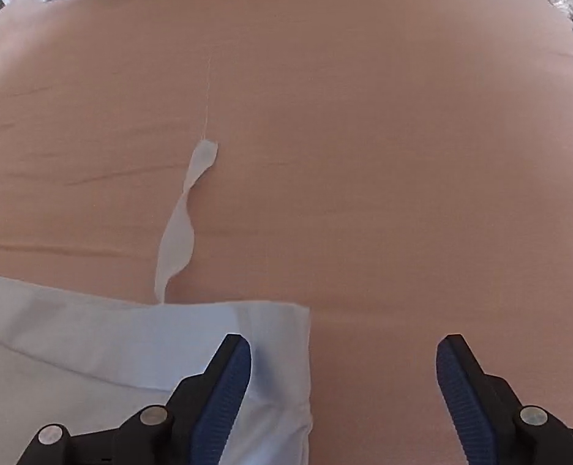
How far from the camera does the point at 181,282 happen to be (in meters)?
0.18

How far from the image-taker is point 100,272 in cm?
19.5

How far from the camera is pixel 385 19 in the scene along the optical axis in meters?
0.33

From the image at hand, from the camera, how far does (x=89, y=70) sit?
1.140 feet

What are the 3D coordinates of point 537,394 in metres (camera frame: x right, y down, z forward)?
(0.107, 0.072, 0.127)

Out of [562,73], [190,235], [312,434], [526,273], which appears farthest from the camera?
[562,73]

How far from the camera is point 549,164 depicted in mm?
200

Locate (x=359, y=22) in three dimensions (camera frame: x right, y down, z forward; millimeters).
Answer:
(64, -206, 325)

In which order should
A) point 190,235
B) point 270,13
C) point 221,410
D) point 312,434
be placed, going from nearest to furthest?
point 221,410, point 312,434, point 190,235, point 270,13

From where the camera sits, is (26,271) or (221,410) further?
(26,271)

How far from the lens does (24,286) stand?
192 millimetres

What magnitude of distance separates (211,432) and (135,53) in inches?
15.17

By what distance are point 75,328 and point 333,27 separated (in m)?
0.32

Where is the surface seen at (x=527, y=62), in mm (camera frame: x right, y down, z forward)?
(216, -163, 273)

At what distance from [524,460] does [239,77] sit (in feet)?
0.98

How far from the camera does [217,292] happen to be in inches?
7.07

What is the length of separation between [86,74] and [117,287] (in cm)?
28.2

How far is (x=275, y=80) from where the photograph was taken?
27.6 centimetres

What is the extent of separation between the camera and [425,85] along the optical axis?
0.26 m

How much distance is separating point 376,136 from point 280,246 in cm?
9.6

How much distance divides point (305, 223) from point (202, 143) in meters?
0.10

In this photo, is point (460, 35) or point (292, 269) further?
point (460, 35)

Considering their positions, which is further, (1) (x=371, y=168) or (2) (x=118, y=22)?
(2) (x=118, y=22)
